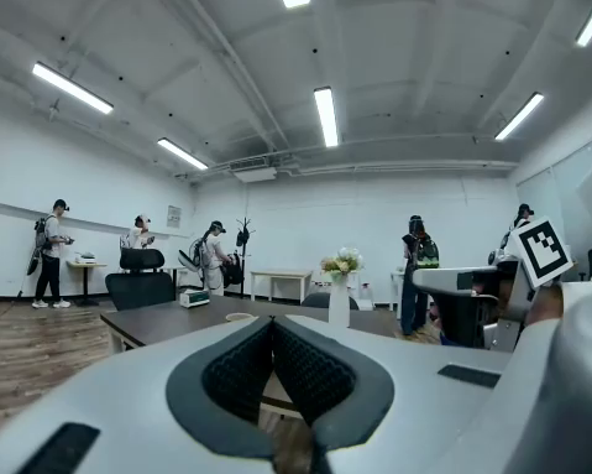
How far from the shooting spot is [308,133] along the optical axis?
3489 millimetres

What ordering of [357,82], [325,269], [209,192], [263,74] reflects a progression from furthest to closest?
[209,192], [357,82], [263,74], [325,269]

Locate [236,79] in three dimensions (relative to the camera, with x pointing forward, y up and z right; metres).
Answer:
(2.021, 2.197, -0.760)

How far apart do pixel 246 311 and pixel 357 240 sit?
3.087 m

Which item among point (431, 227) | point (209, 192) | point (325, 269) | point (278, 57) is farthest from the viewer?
point (209, 192)

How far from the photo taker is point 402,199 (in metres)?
3.549

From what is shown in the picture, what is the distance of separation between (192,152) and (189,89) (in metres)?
1.410

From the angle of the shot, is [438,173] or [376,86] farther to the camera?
[438,173]

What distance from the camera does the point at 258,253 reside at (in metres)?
4.129

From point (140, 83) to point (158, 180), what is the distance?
234.0 centimetres

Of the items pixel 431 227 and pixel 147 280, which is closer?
pixel 147 280

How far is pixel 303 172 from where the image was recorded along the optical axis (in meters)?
3.660

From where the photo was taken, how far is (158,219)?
11.753 ft

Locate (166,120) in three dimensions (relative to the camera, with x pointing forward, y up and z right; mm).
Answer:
(2362, 1984, -2152)

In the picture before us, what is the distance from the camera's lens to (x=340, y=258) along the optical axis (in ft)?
2.552

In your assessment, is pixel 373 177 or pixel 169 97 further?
pixel 373 177

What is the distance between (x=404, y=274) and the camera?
261.0 cm

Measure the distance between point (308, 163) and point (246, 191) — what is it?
1.656 meters

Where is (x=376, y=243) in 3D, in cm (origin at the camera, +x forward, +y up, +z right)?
(355.8, -12.8, 155.4)

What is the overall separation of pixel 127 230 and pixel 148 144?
1851mm

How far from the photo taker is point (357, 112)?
2.995 meters

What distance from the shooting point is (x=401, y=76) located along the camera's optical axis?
2170 mm

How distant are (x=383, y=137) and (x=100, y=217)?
5143 mm
